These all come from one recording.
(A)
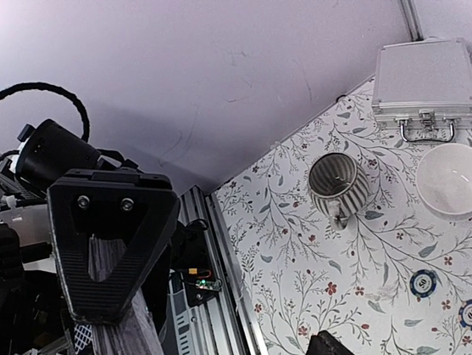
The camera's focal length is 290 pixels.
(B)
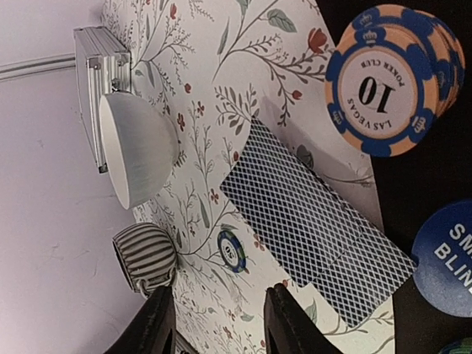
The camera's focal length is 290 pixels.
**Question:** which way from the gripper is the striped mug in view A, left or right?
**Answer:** Right.

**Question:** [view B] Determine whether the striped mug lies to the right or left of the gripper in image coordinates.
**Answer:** Left.

